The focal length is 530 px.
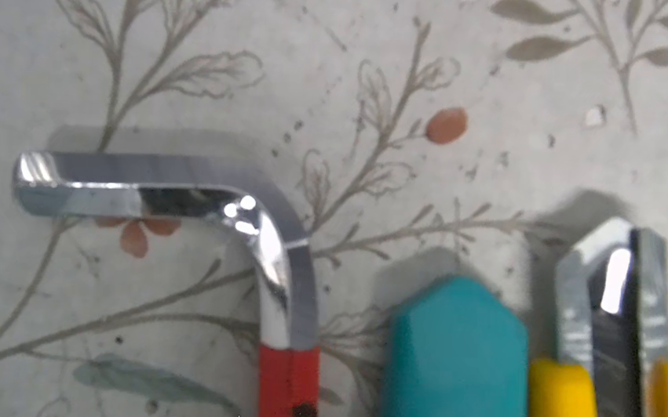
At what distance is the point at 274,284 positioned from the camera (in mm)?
90

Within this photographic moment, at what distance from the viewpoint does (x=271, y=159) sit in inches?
3.76

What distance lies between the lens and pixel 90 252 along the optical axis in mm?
91

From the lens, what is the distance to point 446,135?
100 mm

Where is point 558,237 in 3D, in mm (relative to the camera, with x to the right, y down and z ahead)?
(41, 5, 103)

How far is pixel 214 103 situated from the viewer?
0.309 ft

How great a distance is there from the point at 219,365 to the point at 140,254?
0.078 feet

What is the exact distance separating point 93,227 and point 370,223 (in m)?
0.050

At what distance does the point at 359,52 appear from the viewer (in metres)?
0.098

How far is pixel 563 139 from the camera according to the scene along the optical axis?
0.337 feet

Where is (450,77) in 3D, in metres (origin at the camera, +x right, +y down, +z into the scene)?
(0.020, -0.022, 0.100)

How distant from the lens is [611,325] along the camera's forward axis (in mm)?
96

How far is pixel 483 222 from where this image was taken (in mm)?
101

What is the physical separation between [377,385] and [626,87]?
69mm

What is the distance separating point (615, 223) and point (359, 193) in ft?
0.148

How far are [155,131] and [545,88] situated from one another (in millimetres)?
71

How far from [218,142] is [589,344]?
0.072 m

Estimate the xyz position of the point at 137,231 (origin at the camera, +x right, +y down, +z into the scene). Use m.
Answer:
(-0.036, 0.004, 0.092)
